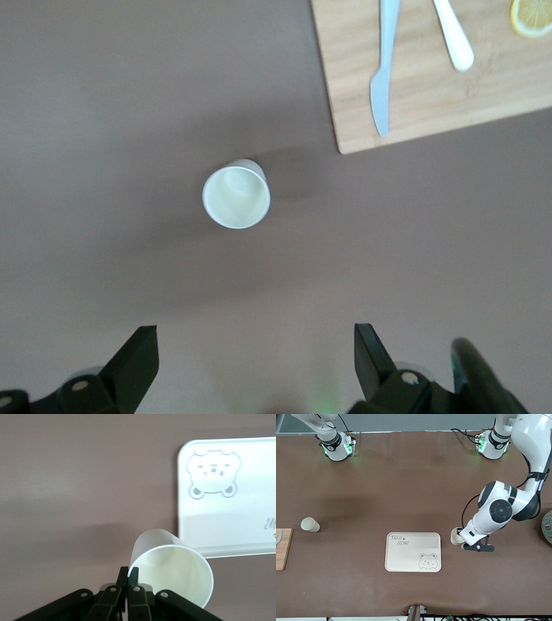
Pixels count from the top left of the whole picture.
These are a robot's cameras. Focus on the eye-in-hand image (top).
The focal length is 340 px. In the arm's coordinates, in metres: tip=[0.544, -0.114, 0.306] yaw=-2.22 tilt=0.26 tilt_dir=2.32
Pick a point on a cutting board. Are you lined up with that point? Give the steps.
Cutting board: at (431, 77)
Where the gripper would land: (278, 168)
Offset right in the picture ≈ 0.187 m
Offset up in the picture ≈ 0.114 m
Picture right, in the arm's axes = (cos(yaw), sin(yaw)) = (cos(-2.22), sin(-2.22)) = (-0.605, -0.797)
Picture up, in the arm's axes = (-sin(yaw), cos(yaw)) = (0.797, -0.605)
Move = offset right × picture right + offset up × picture up = 0.187 × (-0.605, -0.797) + 0.114 × (0.797, -0.605) = (-0.022, -0.218) m
New position = tip + move = (0.544, -0.114) + (-0.022, -0.218) = (0.522, -0.332) m
Distance to move = √((-0.022)² + (-0.218)²) = 0.219 m
Lined up (within 0.02 m)? 0.219 ≥ 0.02, so no
